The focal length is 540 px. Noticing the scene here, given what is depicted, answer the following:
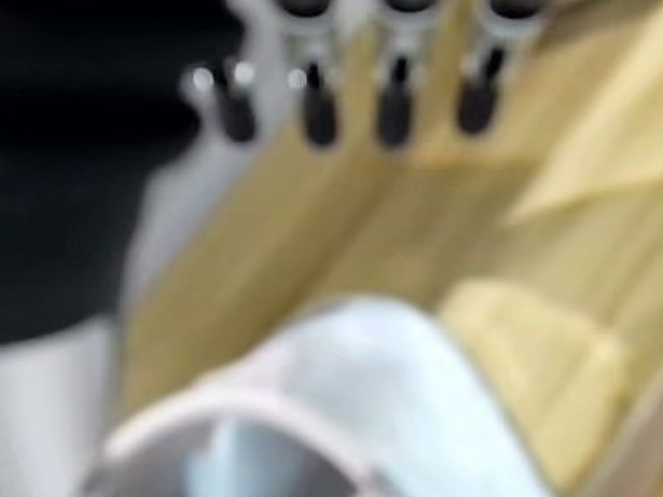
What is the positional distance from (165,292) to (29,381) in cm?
36.8

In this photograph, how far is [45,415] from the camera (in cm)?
7.7

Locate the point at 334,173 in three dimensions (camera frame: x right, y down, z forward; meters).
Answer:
(0.003, -0.054, 0.388)

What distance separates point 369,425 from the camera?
0.107m

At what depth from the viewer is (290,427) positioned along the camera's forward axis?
10.9 centimetres

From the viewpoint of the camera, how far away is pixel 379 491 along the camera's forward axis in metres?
0.094

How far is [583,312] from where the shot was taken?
0.160 m

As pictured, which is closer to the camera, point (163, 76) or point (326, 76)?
point (163, 76)

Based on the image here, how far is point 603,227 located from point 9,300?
16.9 centimetres

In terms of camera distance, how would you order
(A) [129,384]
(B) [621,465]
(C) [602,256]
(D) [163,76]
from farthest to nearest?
(A) [129,384] > (C) [602,256] > (B) [621,465] > (D) [163,76]

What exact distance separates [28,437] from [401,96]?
111mm

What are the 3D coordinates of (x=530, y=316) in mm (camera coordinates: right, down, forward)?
(66, 22, 178)

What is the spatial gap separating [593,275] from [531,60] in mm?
177

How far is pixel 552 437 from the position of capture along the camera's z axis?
142 millimetres

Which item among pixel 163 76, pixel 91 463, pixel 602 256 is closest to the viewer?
pixel 163 76

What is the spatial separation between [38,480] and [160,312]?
0.350 metres

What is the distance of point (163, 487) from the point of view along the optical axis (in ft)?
0.474

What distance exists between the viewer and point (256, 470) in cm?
15.8

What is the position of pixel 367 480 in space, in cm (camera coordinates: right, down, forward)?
(0.6, 4.0, 9.6)

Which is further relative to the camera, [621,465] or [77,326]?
[621,465]

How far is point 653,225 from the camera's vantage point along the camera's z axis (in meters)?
0.158

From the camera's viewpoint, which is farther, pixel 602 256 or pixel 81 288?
pixel 602 256
